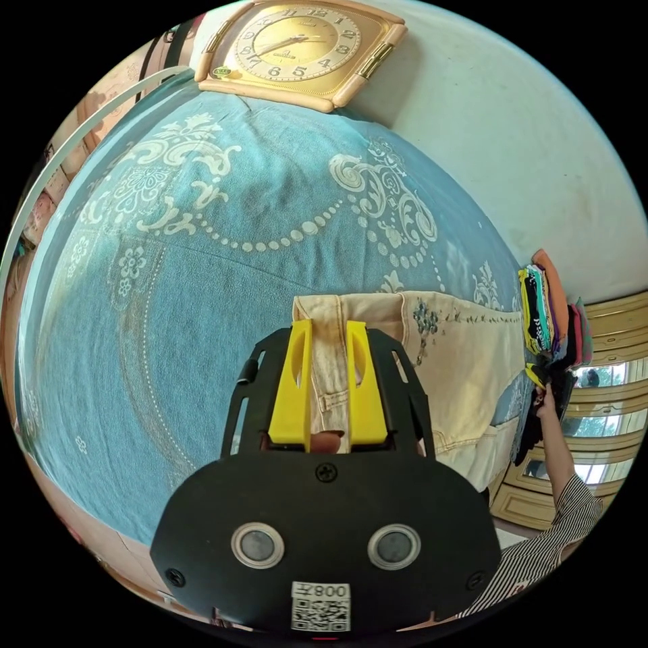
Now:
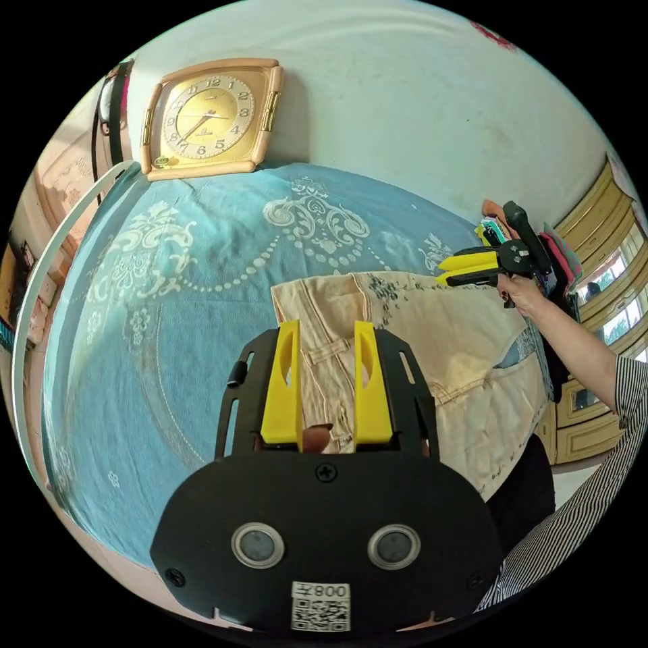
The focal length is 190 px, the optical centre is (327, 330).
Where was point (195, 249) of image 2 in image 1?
[229, 182]
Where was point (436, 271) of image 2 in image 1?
[479, 305]
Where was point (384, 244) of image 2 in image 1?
[446, 257]
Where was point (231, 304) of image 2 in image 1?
[259, 275]
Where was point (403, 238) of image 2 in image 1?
[464, 257]
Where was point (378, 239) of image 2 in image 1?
[442, 249]
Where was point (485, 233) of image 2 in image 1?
[527, 280]
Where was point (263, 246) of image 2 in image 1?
[320, 207]
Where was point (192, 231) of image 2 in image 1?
[232, 157]
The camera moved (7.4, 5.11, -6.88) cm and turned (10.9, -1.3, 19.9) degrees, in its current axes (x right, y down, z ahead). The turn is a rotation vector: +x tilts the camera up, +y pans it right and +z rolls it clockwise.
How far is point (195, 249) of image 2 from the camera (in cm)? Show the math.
Same point in image 1: (229, 182)
Lens distortion: too large to triangulate
Depth by eye: about 32.1 cm
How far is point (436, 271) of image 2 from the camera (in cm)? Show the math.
Same point in image 1: (479, 305)
Lens distortion: too large to triangulate
Depth by eye: about 52.1 cm
